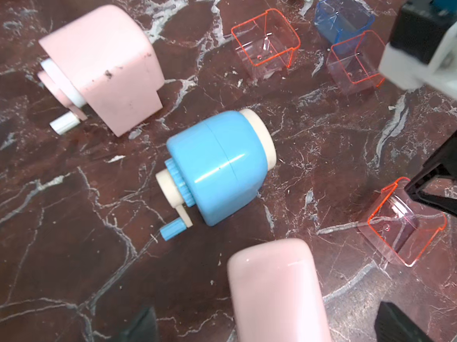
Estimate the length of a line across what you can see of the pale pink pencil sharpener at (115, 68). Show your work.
True size ~ 9.4 cm
Edge pixels: (57, 99), (153, 48)
Size in pixels = sqrt((153 - 57)**2 + (99 - 48)**2) = 109 px
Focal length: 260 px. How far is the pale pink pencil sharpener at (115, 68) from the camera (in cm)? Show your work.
Depth = focal length * true size / size in pixels = 260 * 9.4 / 109 = 22.4 cm
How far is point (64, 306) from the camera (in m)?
0.241
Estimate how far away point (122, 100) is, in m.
0.243
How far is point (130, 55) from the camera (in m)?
0.220
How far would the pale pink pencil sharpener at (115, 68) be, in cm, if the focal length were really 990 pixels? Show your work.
Depth = focal length * true size / size in pixels = 990 * 9.4 / 109 = 85.4 cm
